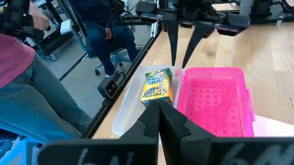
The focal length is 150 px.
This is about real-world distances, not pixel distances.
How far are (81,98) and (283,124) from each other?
170.6 cm

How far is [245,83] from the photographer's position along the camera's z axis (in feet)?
1.192

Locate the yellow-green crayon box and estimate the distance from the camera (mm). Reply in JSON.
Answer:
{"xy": [157, 86], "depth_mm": 366}

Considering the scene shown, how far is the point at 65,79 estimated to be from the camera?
200.4 cm

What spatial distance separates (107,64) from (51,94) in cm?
65.1

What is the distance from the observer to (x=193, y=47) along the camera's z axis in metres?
0.250

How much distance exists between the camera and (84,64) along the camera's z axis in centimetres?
216.1

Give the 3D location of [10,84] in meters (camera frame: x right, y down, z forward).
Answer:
(-0.578, 0.008, 0.628)

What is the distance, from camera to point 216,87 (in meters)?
0.370

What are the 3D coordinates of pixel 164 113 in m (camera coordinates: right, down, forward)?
(0.011, 0.017, 0.084)

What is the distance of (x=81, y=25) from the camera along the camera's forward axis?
145.3cm

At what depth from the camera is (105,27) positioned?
135.3 cm

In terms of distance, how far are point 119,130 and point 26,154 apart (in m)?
1.275

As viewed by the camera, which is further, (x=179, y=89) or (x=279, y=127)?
(x=179, y=89)

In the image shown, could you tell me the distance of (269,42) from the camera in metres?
0.443

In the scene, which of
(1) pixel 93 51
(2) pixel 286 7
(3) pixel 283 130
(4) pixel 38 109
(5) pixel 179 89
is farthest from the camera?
(1) pixel 93 51

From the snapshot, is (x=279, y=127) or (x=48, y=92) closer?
(x=279, y=127)

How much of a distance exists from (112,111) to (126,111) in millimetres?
41
